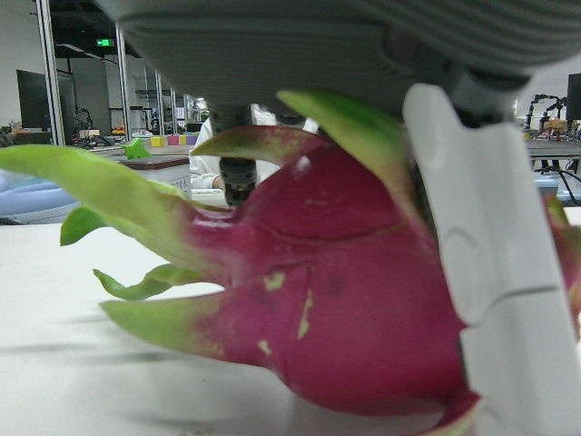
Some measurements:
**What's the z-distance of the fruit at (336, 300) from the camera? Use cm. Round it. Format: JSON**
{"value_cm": 10}

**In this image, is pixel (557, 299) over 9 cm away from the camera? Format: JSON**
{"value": false}

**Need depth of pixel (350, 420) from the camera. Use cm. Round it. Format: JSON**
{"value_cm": 14}

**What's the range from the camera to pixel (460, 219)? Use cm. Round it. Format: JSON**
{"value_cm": 7}

